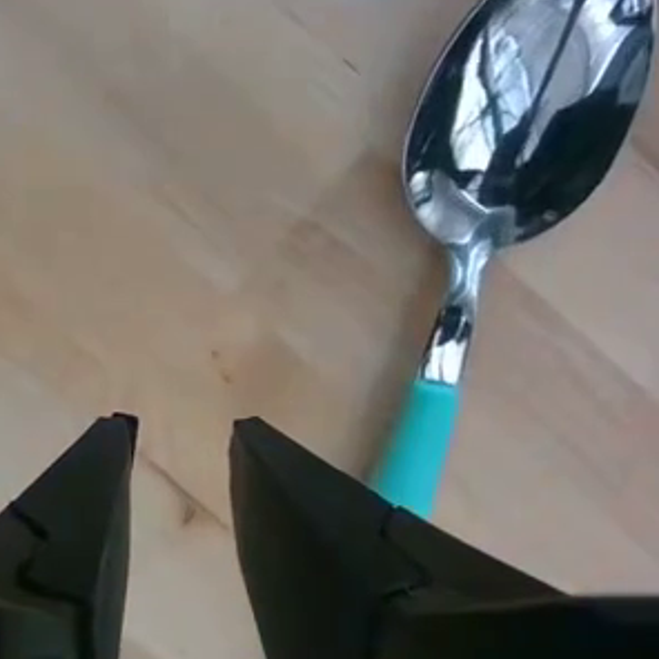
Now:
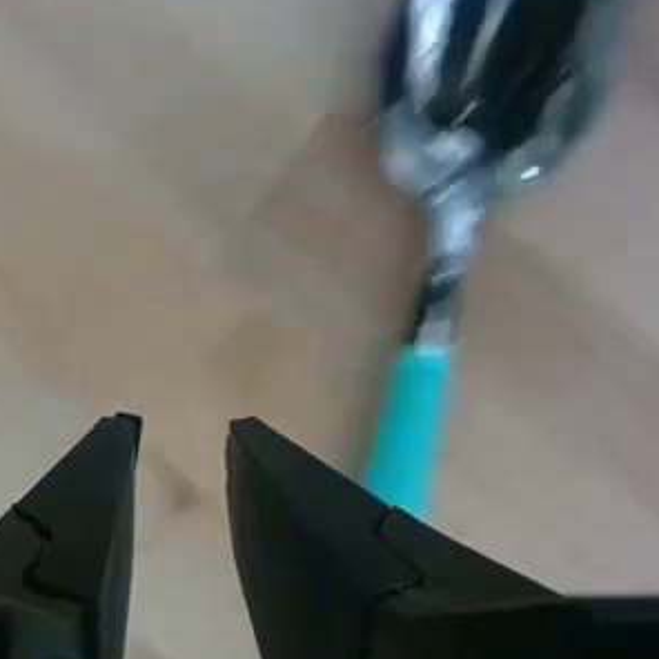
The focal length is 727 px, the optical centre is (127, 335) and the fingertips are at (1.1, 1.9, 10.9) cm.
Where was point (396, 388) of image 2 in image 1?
[406, 412]
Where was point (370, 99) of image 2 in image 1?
[400, 147]
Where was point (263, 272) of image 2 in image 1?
[279, 298]
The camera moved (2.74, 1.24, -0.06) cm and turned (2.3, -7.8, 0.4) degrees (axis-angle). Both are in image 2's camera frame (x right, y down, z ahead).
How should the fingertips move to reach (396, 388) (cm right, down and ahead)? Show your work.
In image 1: (406, 412)
Lens distortion: small
With the camera's turn undone = (406, 412) rotated by (-2.3, 7.8, -0.4) degrees = (529, 445)
Parallax in x = 529 - 396 = 133 px
Pixels from centre = 529 - 127 = 402 px
Depth = (focal length * move right - pixels from centre * move ahead) / parallax = (727 * 2.74 - 402 * (-0.06)) / 133 = (1991.98 - (-24.12)) / 133 = 2016.1 / 133 = 15.2 cm
Right of the camera = (x - centre x) * depth / focal length = (396 - 127) * 15.2 / 727 = 5.6 cm
Down from the camera = (y - centre y) * depth / focal length = (388 - 335) * 15.2 / 727 = 1.1 cm
From the fingertips = (right, down, depth) - fingertips = (5.6, 1.1, 15.2) - (1.1, 1.9, 10.9) = (4.5, -0.8, 4.3) cm
Is that point where the fingertips would close? no
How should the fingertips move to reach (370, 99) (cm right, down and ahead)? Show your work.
In image 1: (400, 147)
Lens distortion: small
With the camera's turn undone = (400, 147) rotated by (-2.3, 7.8, -0.4) degrees = (515, 165)
Parallax in x = 515 - 370 = 145 px
Pixels from centre = 515 - 127 = 388 px
Depth = (focal length * move right - pixels from centre * move ahead) / parallax = (727 * 2.74 - 388 * (-0.06)) / 145 = (1991.98 - (-23.28)) / 145 = 2015.26 / 145 = 13.9 cm
Right of the camera = (x - centre x) * depth / focal length = (370 - 127) * 13.9 / 727 = 4.6 cm
Down from the camera = (y - centre y) * depth / focal length = (99 - 335) * 13.9 / 727 = -4.5 cm
From the fingertips = (right, down, depth) - fingertips = (4.6, -4.5, 13.9) - (1.1, 1.9, 10.9) = (3.5, -6.4, 3.0) cm
Is that point where the fingertips would close? no
